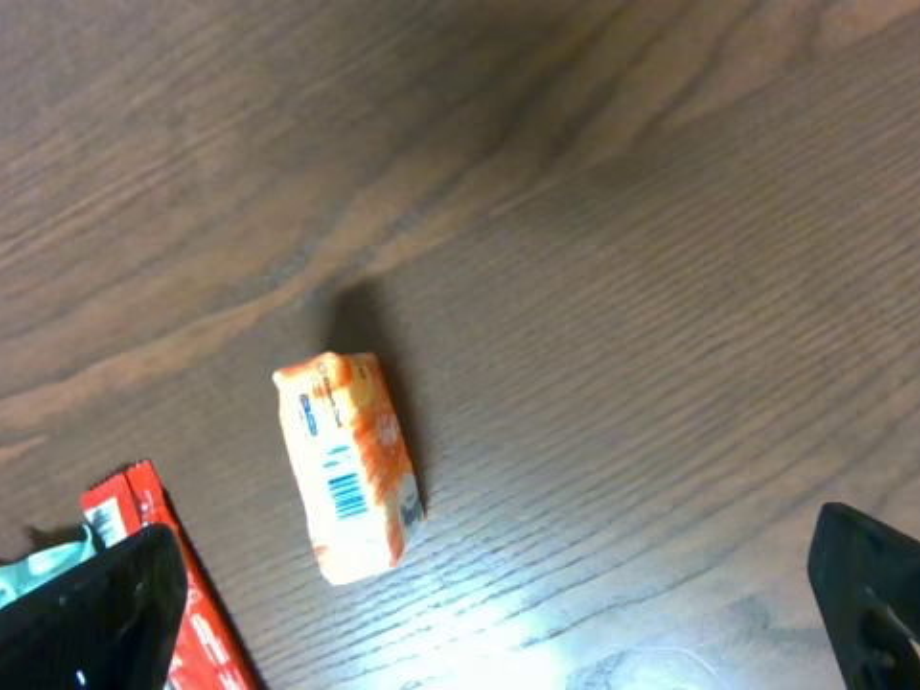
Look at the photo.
Horizontal alignment with the small orange tissue pack at (349,460) requires moving which way, left or right? left
Tell me the along-axis distance from the gripper's tips to the small orange tissue pack at (349,460). (in mm) No need to be exact. Leave out the unit. 97
